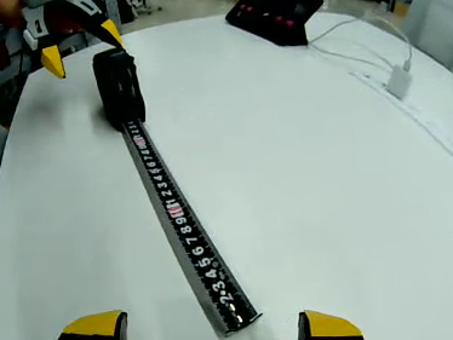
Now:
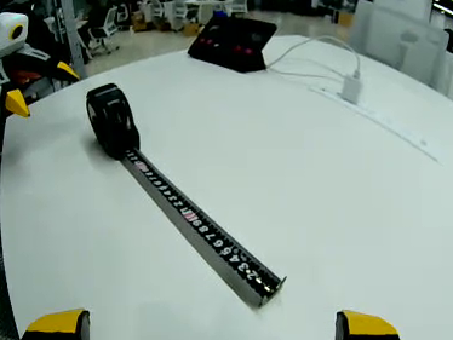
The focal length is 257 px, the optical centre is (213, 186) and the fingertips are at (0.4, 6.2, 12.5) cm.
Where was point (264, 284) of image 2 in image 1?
[237, 313]
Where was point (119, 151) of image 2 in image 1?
[120, 123]
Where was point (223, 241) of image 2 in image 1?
[204, 249]
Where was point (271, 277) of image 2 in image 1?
[247, 307]
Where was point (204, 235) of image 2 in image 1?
[184, 237]
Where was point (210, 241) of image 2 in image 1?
[189, 246]
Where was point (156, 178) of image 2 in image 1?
[152, 158]
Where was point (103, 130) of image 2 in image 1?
[106, 98]
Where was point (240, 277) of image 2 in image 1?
[211, 299]
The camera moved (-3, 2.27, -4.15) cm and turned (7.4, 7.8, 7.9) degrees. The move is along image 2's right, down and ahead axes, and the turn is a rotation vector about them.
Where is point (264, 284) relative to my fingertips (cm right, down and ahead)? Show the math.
Same point in image 1: (237, 313)
Lens distortion: noticeable, but triangulation still works here
Without the rotation = (237, 313) rotated by (-7.4, -7.8, -7.9) degrees = (223, 353)
Shift in y = 353 - 284 = 69 px
Pixels from centre = 353 - 186 = 167 px
Depth = (focal length · move down - pixels from centre · move ahead) / shift = (257 · 2.27 - 167 · (-4.15)) / 69 = (583.39 - (-693.05)) / 69 = 1276.44 / 69 = 18.5 cm
Right of the camera ≈ 4.0 cm
Down from the camera ≈ 7.6 cm
From the fingertips = (right, down, depth) - fingertips = (4.0, 7.6, 18.5) - (0.4, 6.2, 12.5) = (3.6, 1.4, 6.0) cm
Between the fingers? no
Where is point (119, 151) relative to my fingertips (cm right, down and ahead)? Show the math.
Same point in image 1: (120, 123)
Lens distortion: small
Without the rotation = (120, 123) rotated by (-7.4, -7.8, -7.9) degrees = (75, 171)
Shift in x = 75 - 119 = -44 px
Pixels from centre = 75 - 213 = -138 px
Depth = (focal length · move right - pixels from centre · move ahead) / shift = (257 · (-3) - (-138) · (-4.15)) / (-44) = (-771 - 572.7) / (-44) = -1343.7 / (-44) = 30.5 cm
Right of the camera ≈ -11.8 cm
Down from the camera ≈ -4.4 cm
From the fingertips = (right, down, depth) - fingertips = (-11.8, -4.4, 30.5) - (0.4, 6.2, 12.5) = (-12.2, -10.6, 18.0) cm
Between the fingers? no
